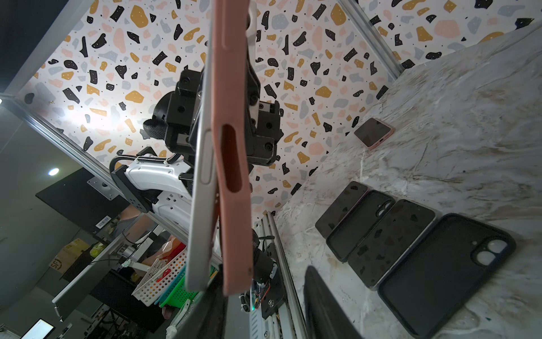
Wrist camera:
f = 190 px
To slip past the dark phone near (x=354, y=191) without contact, should the gripper travel along the left or right part of the frame?
=> Left
Would a sideways shift to the camera's right take the gripper away from or toward the dark phone?
=> Toward
